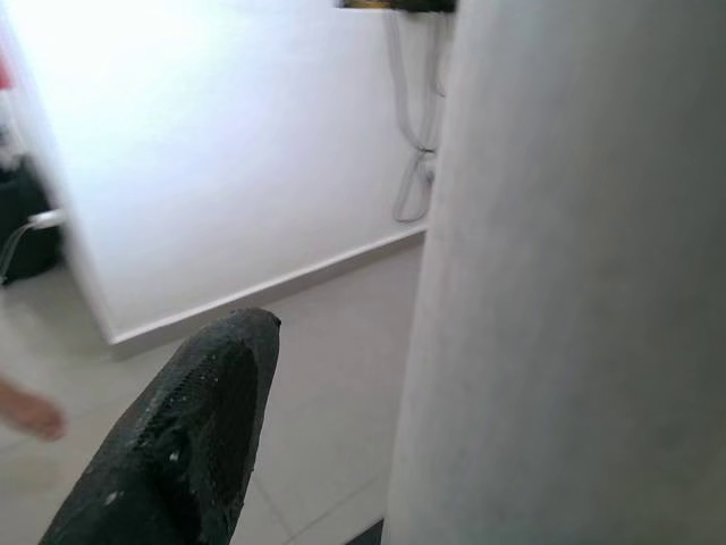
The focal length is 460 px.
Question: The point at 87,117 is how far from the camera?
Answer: Around 34.3 in.

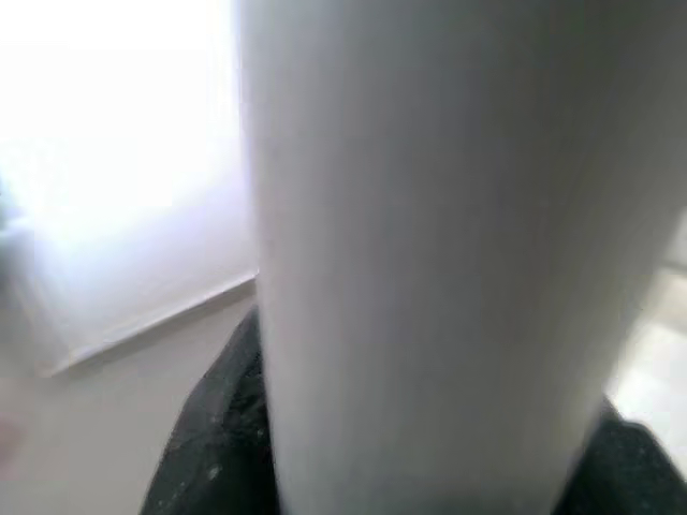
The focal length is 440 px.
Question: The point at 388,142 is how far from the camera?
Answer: Around 1.8 in.

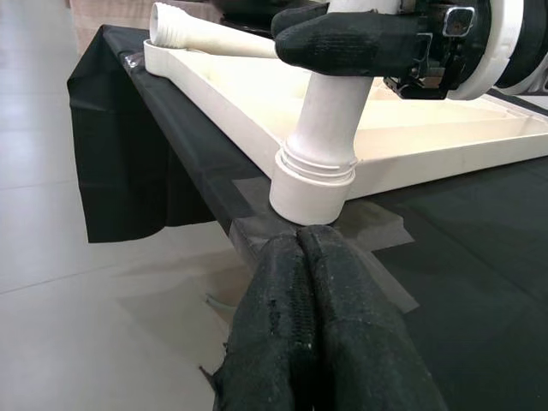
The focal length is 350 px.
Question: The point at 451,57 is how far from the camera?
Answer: Around 6.0 in.

